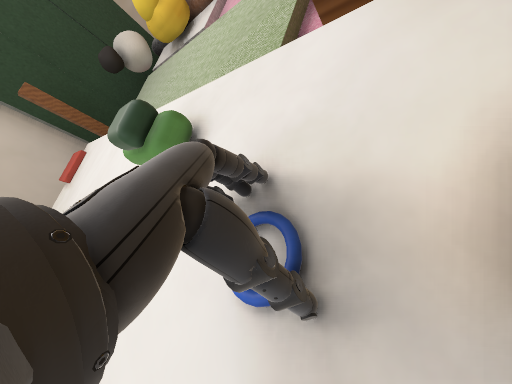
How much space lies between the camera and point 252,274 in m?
0.102

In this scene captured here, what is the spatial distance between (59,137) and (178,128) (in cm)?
198.1

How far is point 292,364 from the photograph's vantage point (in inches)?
5.52

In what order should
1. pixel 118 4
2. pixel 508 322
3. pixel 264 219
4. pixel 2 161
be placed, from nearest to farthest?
pixel 508 322
pixel 264 219
pixel 2 161
pixel 118 4

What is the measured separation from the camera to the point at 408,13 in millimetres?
189

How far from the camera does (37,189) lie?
160.3 centimetres

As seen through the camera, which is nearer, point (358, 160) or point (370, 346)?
point (370, 346)

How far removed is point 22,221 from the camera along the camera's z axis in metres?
0.045

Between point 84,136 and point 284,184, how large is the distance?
208.1cm

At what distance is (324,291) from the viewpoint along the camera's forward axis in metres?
0.145

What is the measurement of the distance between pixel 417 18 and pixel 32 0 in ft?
7.860

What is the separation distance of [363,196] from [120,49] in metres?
2.081

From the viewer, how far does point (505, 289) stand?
9.8 centimetres

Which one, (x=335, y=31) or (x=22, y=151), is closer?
(x=335, y=31)

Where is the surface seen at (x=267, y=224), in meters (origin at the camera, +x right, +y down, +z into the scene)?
(0.011, 0.030, 0.198)

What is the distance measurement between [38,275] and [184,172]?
0.059 meters

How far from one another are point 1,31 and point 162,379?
2.278 meters

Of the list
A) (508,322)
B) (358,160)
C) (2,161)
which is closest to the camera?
(508,322)

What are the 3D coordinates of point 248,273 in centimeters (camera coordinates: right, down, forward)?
(-0.4, 3.8, 10.0)

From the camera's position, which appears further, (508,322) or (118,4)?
(118,4)

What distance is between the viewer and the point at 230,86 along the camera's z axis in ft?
1.180

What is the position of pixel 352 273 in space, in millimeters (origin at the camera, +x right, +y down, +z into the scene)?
(63, 54, 139)

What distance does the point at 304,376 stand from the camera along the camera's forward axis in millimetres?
134
